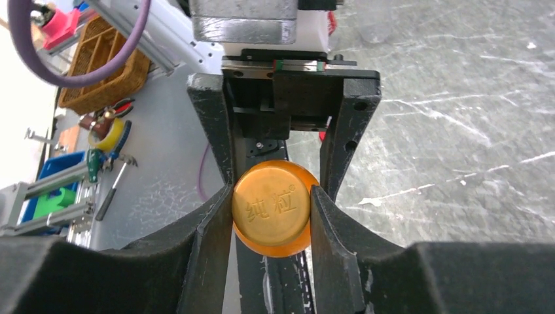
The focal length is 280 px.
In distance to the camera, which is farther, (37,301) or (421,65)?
(421,65)

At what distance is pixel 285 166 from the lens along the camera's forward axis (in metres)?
0.146

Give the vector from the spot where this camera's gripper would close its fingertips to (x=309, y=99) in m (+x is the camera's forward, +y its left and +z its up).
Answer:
(0.035, -0.023, 0.055)

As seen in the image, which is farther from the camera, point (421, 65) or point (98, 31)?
point (98, 31)

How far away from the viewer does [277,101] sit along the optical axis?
7.43 inches

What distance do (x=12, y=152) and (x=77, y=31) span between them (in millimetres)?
1847

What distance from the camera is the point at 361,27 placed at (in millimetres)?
552

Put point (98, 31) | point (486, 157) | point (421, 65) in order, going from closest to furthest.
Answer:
1. point (486, 157)
2. point (421, 65)
3. point (98, 31)

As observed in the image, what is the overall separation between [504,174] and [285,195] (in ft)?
1.327

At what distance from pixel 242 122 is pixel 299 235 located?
109 mm

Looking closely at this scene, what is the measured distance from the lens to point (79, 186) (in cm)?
75.5

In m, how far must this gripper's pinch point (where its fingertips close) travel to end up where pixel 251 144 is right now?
0.428

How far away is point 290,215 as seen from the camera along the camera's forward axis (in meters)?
0.134

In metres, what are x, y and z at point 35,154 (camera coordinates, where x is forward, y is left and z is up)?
(2.454, 2.158, 0.014)

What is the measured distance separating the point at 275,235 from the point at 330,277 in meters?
0.062

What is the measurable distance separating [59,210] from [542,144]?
99.6 centimetres

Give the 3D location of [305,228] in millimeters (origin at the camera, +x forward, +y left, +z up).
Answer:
(138, -11, -35)

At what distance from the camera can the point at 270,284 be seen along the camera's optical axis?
1.483 ft

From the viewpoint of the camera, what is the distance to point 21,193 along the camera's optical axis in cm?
78.8

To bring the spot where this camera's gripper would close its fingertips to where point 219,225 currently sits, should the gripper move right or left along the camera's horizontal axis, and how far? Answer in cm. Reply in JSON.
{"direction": "left", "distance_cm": 1.8}

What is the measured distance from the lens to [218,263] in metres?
0.103

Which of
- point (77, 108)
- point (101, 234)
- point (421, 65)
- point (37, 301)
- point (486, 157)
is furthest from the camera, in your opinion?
point (77, 108)

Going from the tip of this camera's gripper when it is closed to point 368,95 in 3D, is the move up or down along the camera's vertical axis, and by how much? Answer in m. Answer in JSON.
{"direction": "up", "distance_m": 0.052}

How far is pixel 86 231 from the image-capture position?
67.2 centimetres

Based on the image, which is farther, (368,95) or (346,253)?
(368,95)

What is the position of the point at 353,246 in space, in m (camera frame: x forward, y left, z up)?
(0.072, -0.018, -0.023)

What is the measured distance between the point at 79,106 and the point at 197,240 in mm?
979
